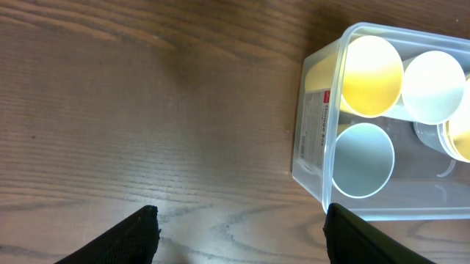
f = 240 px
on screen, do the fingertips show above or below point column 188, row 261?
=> In the shot, the fingertips are above point column 188, row 261.
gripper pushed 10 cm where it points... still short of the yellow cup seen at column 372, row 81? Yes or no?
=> yes
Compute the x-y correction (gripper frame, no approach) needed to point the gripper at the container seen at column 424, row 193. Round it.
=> You'd move 28 cm to the right and 16 cm down.
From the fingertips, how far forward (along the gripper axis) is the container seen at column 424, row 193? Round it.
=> Roughly 21 cm ahead of the tips.
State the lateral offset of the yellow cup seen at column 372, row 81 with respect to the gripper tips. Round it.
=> It's 14 cm to the right.
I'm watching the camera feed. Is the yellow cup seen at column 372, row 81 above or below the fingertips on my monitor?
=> The yellow cup seen at column 372, row 81 appears above the fingertips in the image.
